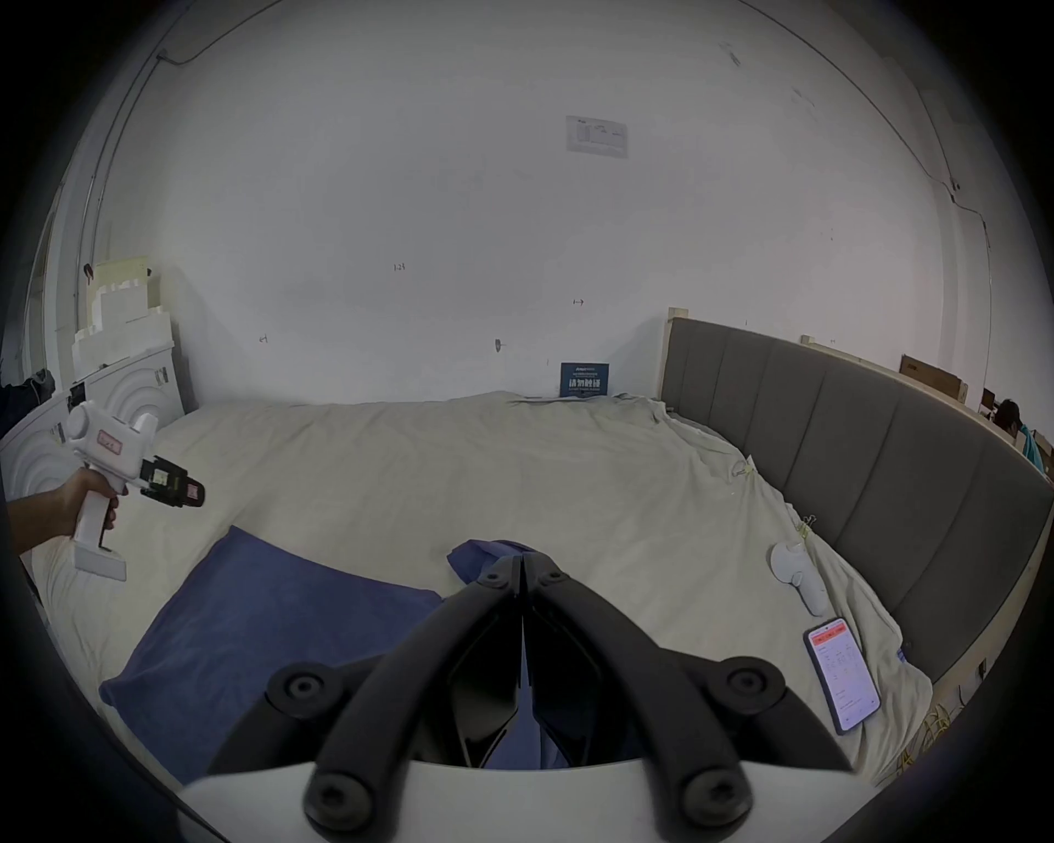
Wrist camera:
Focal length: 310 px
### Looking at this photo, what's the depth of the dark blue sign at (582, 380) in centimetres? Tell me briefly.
It's about 110.7cm away.

